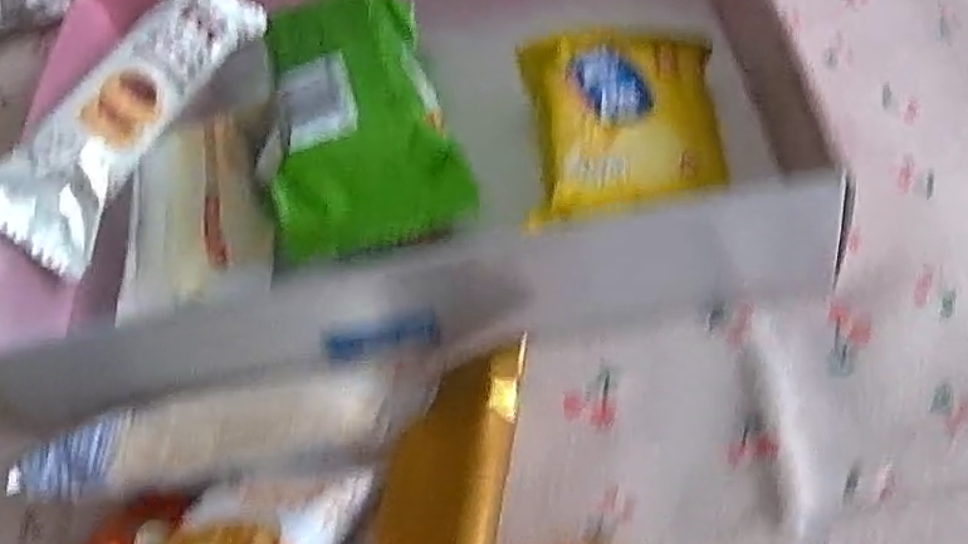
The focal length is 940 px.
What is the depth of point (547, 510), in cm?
23.0
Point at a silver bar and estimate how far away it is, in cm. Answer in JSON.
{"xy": [118, 104], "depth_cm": 30.3}
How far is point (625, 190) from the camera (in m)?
0.239
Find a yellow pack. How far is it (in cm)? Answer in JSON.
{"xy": [622, 118], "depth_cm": 25.1}
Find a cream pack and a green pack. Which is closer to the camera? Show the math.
Cream pack: pixel (200, 205), depth ≈ 29.5 cm
Green pack: pixel (358, 127), depth ≈ 25.3 cm
Compare the depths: 25.3 < 29.5
Closer to the camera: green pack
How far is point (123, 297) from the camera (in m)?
0.302
